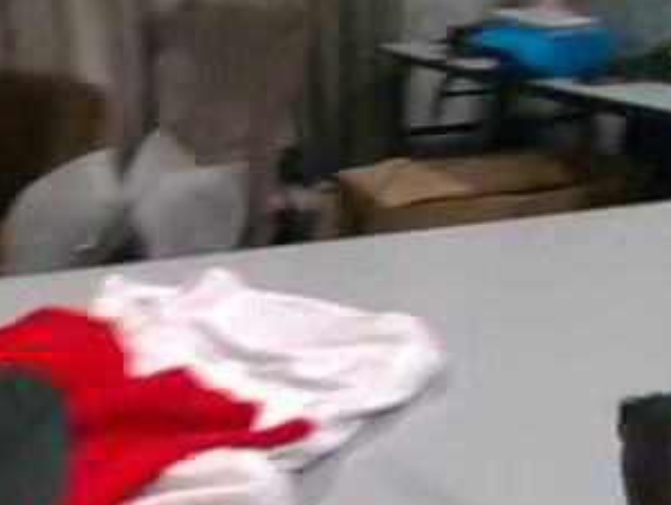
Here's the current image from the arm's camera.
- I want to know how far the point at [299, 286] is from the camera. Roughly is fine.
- 0.70m
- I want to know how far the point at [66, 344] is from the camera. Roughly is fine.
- 0.48m
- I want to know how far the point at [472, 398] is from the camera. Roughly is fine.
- 0.51m
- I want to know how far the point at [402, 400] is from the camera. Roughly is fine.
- 0.49m
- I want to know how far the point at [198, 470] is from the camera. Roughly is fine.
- 0.36m
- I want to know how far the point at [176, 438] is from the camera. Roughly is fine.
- 0.39m
